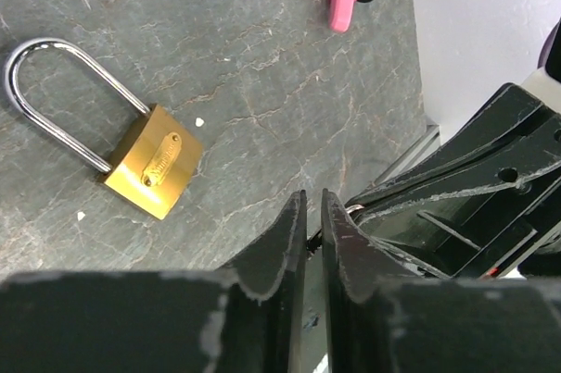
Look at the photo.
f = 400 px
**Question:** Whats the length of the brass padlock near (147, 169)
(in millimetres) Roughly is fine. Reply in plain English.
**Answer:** Maybe 112 mm.

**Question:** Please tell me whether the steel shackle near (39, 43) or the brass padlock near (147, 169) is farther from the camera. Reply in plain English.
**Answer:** My answer is the brass padlock.

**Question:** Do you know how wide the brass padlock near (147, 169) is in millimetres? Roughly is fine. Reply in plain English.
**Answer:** 45 mm or so.

